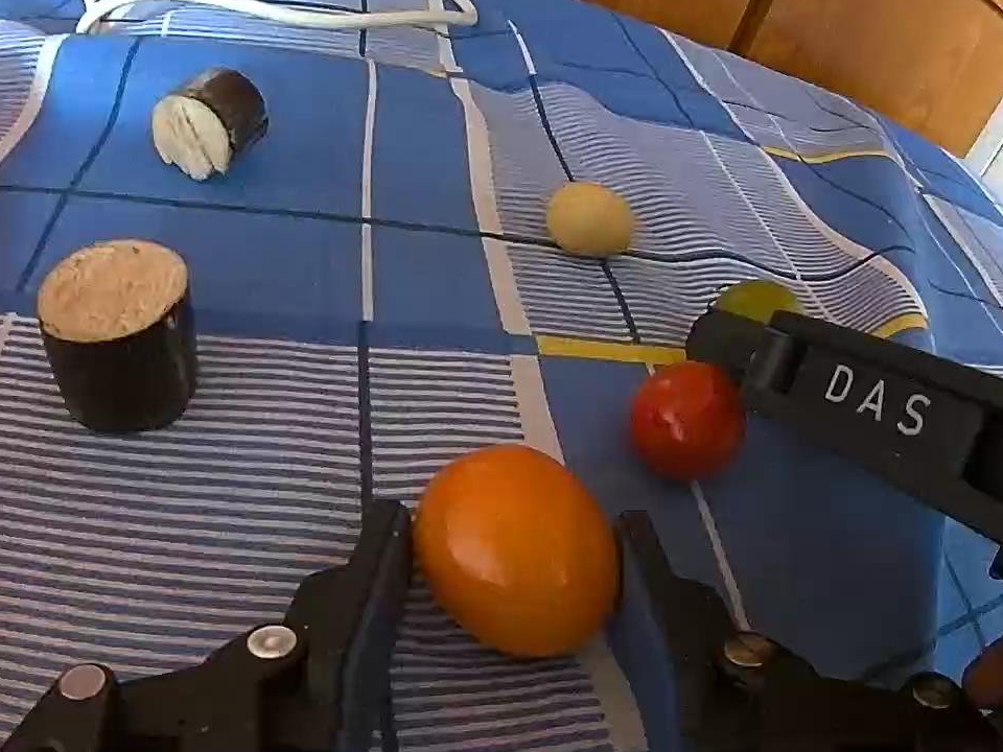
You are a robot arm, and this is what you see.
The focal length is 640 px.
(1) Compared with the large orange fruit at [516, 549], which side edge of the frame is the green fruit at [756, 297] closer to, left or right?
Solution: right
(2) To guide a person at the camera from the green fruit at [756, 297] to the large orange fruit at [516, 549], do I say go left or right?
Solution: left
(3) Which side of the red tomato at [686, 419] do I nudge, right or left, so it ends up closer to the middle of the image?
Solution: right
